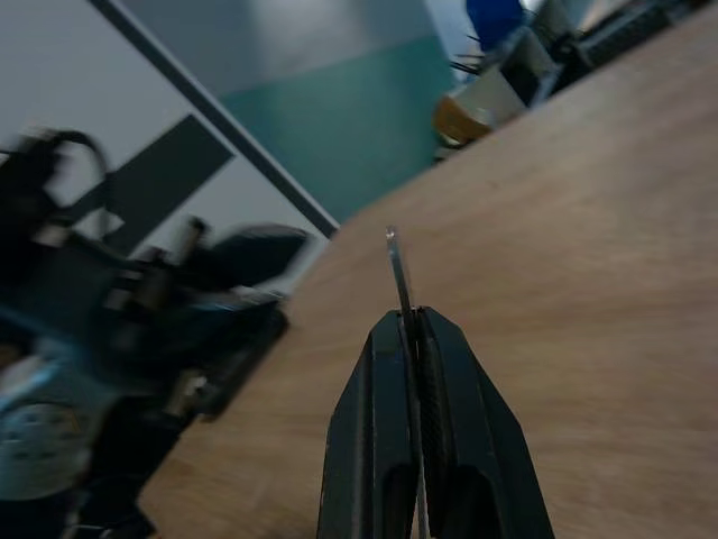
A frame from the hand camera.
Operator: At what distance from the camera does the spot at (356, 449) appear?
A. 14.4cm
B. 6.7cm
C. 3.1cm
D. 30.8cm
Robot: B. 6.7cm
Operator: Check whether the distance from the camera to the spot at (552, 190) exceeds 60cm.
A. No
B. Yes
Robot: A. No
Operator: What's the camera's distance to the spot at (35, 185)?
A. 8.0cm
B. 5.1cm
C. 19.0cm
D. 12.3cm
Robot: C. 19.0cm
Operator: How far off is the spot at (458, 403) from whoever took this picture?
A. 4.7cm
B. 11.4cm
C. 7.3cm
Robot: C. 7.3cm
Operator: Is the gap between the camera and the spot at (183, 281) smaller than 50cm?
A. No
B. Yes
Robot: B. Yes
